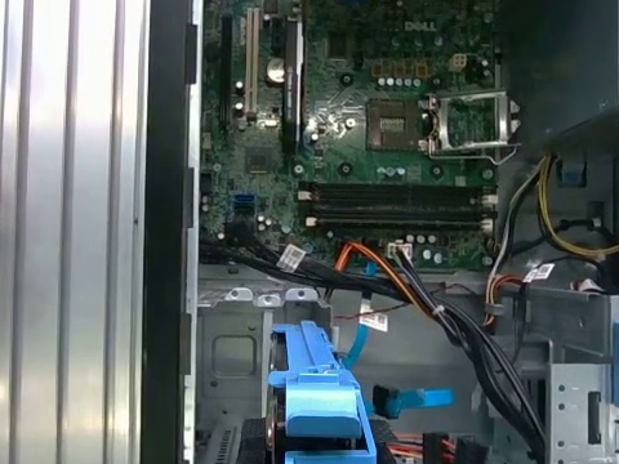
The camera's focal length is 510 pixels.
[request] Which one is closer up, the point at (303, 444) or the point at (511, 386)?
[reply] The point at (303, 444).
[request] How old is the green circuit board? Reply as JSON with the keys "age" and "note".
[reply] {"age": null, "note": "The photo doesn't show how old the board is."}
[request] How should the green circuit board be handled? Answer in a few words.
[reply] By its edges, with power off and static grounded.
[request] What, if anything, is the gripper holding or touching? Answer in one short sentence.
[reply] A light blue plastic part is at the gripper, and it looks like the gripper is holding it.
